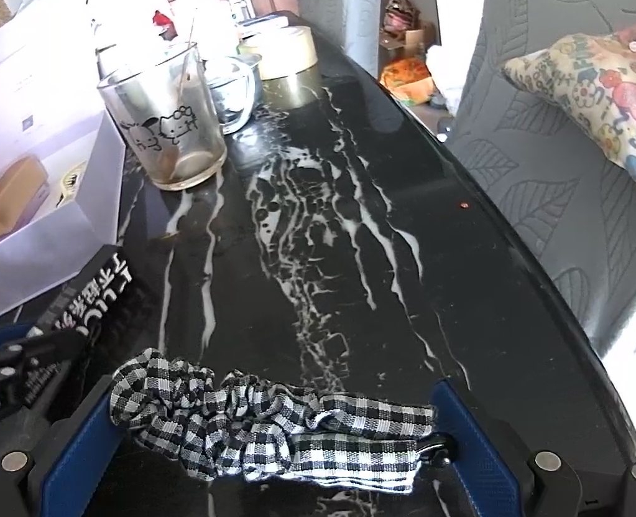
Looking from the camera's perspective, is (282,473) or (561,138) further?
(561,138)

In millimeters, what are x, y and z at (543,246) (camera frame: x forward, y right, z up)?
(338, 227, 13)

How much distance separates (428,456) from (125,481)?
5.45 inches

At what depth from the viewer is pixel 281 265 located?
0.222 metres

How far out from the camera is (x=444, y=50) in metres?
1.637

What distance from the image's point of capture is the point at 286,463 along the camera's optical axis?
3.67 inches

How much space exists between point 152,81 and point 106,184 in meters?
0.115

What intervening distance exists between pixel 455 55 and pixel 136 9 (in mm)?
1488

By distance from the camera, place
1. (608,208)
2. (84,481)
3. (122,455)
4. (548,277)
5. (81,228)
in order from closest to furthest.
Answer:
(84,481)
(122,455)
(548,277)
(81,228)
(608,208)

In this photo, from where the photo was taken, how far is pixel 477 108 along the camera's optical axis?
44.4 centimetres

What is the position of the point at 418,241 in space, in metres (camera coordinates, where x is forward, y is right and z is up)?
(0.214, 0.057, 0.010)

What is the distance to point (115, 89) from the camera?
0.225 m

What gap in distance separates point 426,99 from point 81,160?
5.907 ft

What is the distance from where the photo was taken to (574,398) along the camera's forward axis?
133 millimetres

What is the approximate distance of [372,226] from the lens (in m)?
0.230

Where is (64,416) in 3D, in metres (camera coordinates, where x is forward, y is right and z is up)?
(0.169, -0.142, -0.090)

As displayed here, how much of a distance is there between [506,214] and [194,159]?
327 millimetres

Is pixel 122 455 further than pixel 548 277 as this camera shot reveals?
No

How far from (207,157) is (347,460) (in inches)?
10.32

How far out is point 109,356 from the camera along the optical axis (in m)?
0.195

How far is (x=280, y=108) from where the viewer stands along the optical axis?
384mm

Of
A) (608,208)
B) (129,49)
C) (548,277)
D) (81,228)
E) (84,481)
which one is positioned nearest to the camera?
(84,481)

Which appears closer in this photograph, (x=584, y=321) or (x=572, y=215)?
(x=584, y=321)
